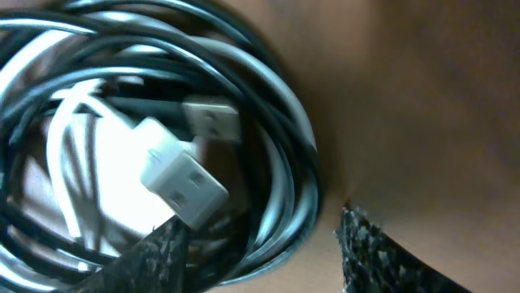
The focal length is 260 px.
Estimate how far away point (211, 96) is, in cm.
7.7
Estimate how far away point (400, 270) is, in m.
0.06
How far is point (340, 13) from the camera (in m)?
0.07
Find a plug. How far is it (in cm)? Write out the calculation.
Location: (175, 178)
Opposite edges: (153, 191), (190, 155)
Span in the image = √((190 − 153)² + (191 − 155)²) = 52 px
Physical span ≈ 1.6 cm
Depth = focal length × physical span ÷ span in the image = 260 × 1.6 ÷ 52 = 8.0 cm
